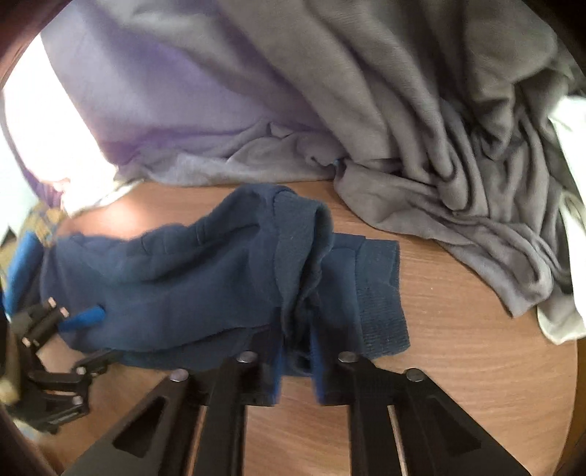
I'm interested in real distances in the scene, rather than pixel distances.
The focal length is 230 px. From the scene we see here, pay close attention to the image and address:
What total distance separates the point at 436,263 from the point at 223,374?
0.594ft

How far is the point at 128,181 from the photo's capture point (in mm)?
382

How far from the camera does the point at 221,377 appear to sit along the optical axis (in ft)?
0.212

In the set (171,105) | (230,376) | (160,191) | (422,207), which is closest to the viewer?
(230,376)

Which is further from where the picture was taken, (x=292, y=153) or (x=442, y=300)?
(x=292, y=153)

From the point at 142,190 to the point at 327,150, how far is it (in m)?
0.334

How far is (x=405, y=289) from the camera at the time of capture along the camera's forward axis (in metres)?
0.161

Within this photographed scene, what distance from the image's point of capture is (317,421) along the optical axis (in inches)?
4.33

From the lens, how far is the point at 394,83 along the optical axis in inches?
3.87

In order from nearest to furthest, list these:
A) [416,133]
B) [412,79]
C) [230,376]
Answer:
[230,376] < [412,79] < [416,133]

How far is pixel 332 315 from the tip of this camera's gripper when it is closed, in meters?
0.026

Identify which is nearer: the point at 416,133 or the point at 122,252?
the point at 416,133

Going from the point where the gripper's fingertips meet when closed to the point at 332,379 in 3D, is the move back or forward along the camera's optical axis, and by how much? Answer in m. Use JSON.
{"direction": "back", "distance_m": 0.059}

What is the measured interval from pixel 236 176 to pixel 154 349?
21.5 centimetres

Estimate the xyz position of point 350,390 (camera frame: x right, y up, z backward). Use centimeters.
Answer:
(1.9, -4.7, -6.4)

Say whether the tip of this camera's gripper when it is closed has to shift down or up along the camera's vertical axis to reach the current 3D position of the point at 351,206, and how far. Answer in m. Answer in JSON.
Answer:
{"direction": "up", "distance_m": 0.078}

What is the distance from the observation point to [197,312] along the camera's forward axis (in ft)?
0.507

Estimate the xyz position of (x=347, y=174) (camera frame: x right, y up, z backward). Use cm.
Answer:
(5.1, 7.2, -20.7)

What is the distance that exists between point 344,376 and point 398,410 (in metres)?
0.025

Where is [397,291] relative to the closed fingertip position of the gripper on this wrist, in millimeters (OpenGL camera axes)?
(70, 8, -15)

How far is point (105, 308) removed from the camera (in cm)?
17.2

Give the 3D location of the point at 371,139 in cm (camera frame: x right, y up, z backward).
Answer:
(6.0, 8.5, -15.4)

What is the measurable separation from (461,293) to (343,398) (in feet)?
0.475

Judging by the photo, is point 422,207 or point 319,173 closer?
point 422,207

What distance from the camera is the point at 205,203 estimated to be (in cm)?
27.0

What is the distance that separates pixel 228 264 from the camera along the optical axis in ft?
0.540

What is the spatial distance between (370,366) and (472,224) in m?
0.168
